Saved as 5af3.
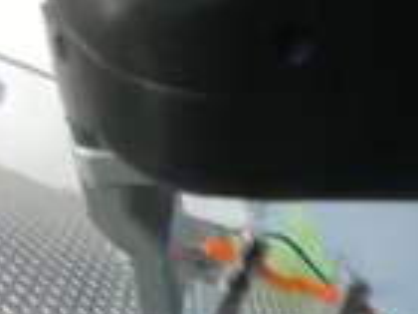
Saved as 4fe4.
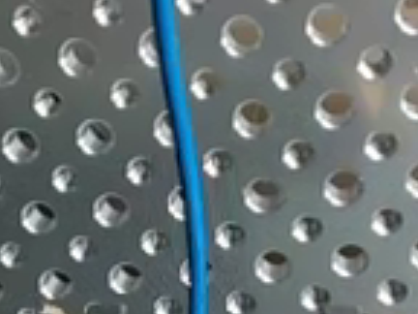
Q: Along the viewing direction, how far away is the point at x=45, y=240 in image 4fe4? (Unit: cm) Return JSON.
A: {"answer_cm": 23.3}
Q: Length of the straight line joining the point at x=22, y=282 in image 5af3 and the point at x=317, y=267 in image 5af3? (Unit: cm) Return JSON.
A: {"answer_cm": 39.0}
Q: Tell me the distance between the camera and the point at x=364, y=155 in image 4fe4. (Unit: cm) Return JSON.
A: {"answer_cm": 21.5}
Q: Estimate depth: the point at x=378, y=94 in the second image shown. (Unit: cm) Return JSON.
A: {"answer_cm": 21.0}
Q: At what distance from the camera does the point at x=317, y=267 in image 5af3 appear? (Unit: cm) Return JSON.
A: {"answer_cm": 89.9}
